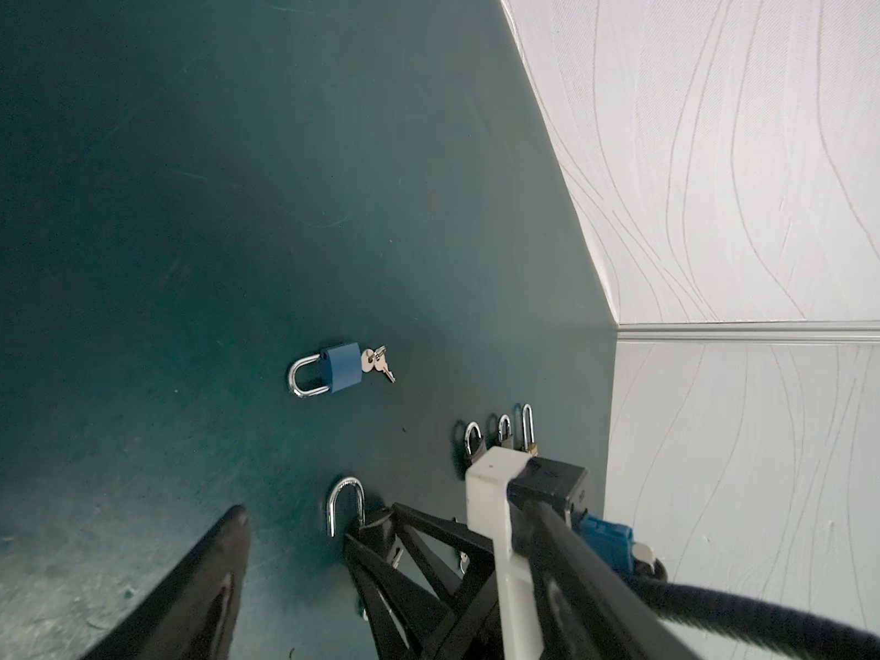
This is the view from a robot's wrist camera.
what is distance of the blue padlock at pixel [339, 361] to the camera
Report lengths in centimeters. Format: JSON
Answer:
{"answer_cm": 21.9}
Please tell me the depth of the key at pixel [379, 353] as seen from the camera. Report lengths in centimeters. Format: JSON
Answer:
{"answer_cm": 25.6}
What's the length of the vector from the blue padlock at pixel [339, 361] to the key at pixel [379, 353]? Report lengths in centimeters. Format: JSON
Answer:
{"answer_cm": 4.3}
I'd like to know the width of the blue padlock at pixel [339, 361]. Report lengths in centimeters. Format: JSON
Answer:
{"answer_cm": 2.3}
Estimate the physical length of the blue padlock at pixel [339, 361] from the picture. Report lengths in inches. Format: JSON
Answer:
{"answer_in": 1.8}
